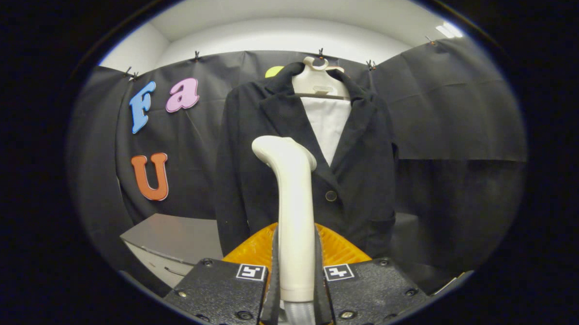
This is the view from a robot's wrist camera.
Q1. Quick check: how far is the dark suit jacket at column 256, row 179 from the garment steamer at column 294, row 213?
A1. around 6.3 in

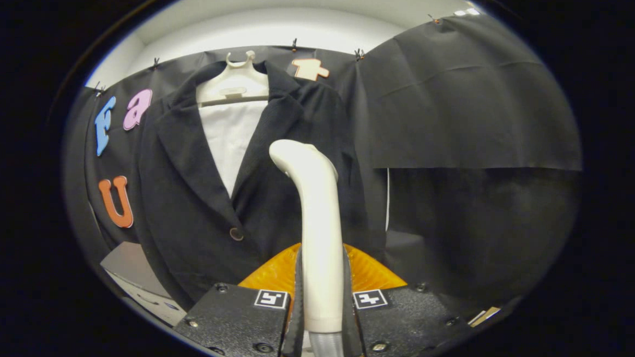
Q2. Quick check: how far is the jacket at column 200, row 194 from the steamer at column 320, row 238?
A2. around 7.6 in

